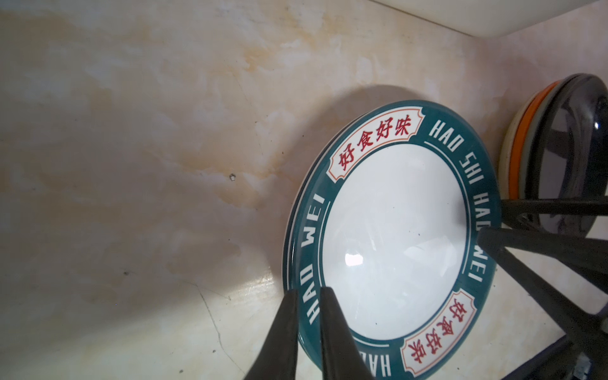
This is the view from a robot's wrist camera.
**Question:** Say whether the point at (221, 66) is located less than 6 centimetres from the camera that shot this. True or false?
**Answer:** false

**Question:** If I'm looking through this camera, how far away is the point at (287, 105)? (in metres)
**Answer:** 0.128 metres

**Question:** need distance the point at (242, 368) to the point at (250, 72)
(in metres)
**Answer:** 0.165 metres

